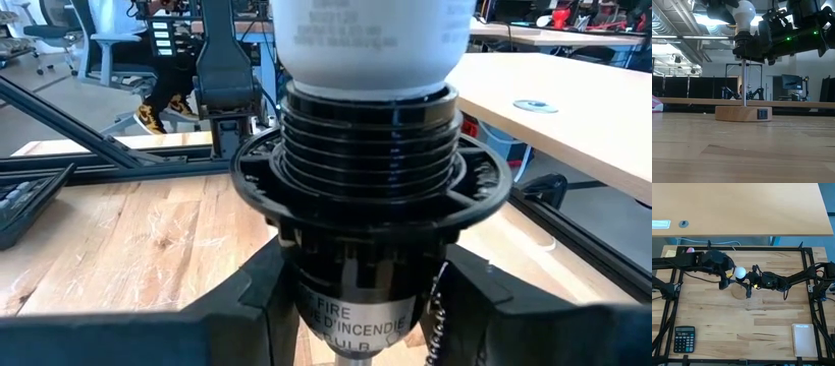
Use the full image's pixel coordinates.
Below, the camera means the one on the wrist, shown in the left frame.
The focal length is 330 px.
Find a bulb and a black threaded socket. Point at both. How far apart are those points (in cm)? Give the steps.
Bulb: at (368, 38), depth ≈ 5.5 cm
Black threaded socket: at (364, 208), depth ≈ 6.4 cm
Difference across the image ≈ 2.9 cm
Depth difference = 6.4 − 5.5 = 0.9 cm
Straight-line distance = √(difference across the image² + depth difference²) = √(2.9² + 0.9²) = 3.0 cm
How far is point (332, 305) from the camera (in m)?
0.075
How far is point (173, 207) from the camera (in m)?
0.387
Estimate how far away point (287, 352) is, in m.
0.077
